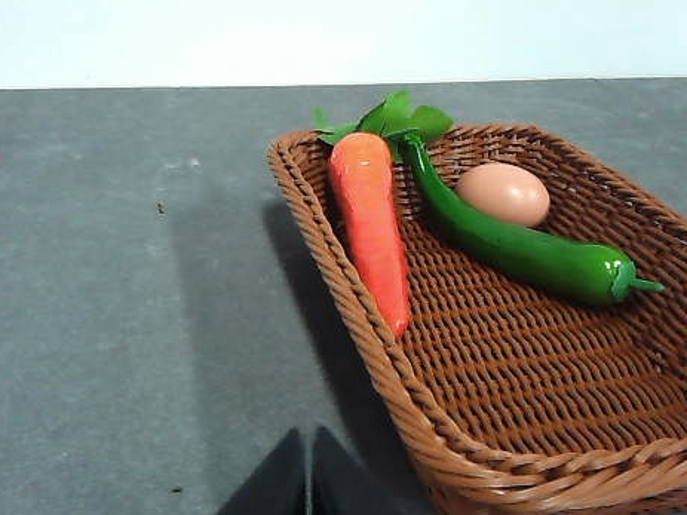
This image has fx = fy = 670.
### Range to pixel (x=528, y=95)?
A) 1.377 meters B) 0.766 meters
B

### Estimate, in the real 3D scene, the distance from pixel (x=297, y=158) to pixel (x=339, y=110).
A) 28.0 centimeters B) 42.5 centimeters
A

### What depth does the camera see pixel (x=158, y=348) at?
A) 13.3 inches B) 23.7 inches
A

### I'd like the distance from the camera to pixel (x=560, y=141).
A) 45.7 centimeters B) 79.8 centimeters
A

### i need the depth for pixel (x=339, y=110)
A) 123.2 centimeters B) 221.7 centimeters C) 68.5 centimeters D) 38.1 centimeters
C

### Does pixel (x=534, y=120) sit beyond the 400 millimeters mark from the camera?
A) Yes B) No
A

